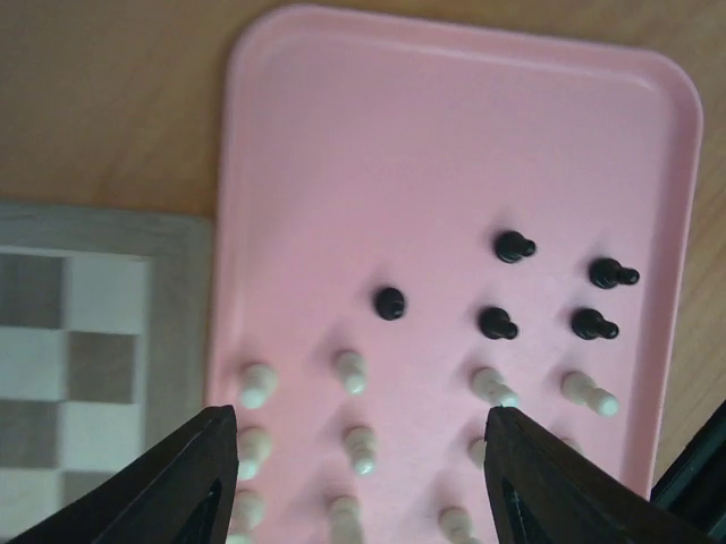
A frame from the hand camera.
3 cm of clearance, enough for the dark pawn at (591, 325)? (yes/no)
yes
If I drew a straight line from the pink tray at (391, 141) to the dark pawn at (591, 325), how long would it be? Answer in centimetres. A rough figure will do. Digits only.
13
